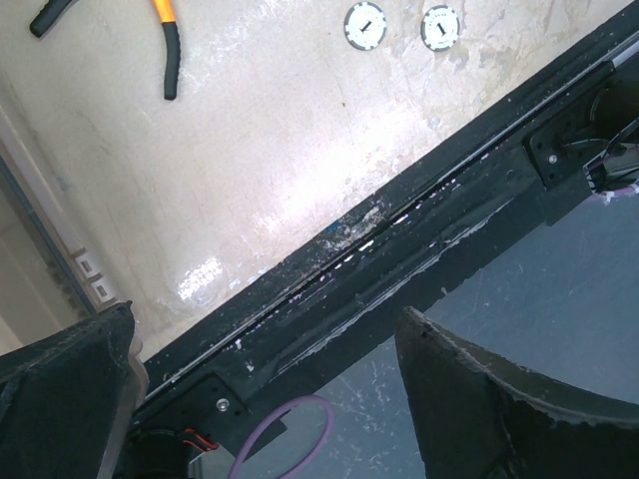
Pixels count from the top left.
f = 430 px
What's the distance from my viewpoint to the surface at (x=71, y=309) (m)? About 0.271m.
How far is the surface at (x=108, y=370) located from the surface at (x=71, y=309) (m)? About 0.183m.
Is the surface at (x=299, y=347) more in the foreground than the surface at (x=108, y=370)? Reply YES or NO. NO.
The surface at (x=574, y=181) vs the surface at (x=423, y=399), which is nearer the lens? The surface at (x=423, y=399).
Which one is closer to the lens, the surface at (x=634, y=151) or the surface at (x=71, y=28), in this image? The surface at (x=71, y=28).
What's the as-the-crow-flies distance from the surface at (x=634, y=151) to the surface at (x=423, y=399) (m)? About 0.521m.
